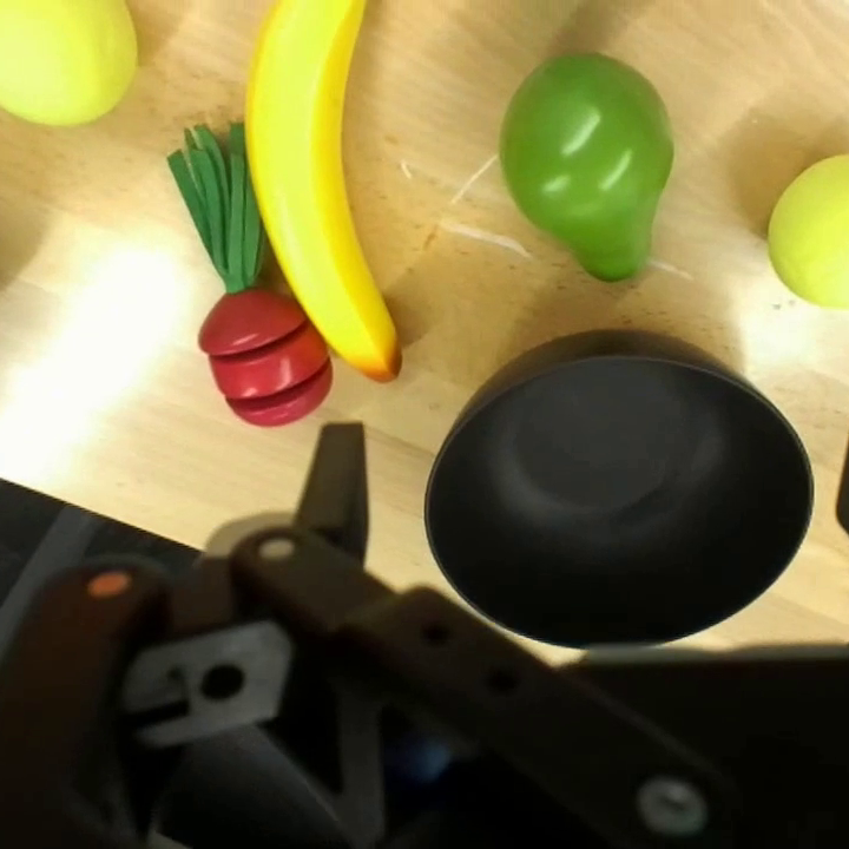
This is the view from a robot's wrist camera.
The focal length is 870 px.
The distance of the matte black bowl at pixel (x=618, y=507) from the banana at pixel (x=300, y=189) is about 22.3 cm.
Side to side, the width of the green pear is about 6.0 cm.
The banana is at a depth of 32.9 cm.
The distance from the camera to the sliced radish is 36.4 cm.
